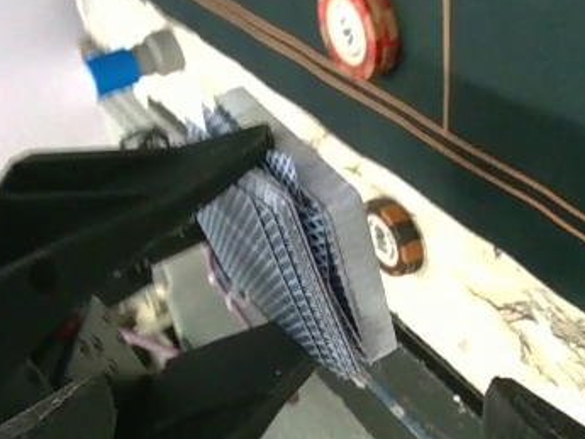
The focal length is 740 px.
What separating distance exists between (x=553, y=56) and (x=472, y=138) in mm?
55

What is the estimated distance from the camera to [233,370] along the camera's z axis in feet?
0.820

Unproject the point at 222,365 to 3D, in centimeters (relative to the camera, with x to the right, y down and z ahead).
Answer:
(-2.4, 5.1, 25.5)

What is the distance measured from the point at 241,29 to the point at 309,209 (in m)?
0.236

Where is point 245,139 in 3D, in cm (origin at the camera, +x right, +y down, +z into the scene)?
(-1.4, -2.3, 22.0)

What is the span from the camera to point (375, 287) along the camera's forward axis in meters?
0.209

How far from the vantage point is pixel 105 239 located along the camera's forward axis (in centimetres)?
19.0

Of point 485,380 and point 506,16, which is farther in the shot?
point 485,380

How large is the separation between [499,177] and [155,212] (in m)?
0.128

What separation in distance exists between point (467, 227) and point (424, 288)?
0.063 m

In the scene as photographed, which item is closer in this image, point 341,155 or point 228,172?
point 228,172

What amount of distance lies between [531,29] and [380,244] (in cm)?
15.2

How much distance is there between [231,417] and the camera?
0.759ft

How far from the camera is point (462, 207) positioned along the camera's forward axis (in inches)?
11.47

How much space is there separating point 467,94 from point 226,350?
124 mm

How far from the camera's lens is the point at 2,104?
2.635 ft

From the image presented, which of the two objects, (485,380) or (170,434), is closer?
(170,434)

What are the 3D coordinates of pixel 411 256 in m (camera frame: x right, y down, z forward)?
(0.055, 0.017, 0.337)

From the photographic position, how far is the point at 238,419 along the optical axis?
0.229 m

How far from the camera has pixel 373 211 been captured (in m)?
0.346

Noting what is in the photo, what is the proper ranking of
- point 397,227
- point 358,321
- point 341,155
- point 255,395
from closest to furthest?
point 358,321
point 255,395
point 397,227
point 341,155

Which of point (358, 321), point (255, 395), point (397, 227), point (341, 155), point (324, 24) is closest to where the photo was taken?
point (358, 321)

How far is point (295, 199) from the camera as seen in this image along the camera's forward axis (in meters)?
0.202
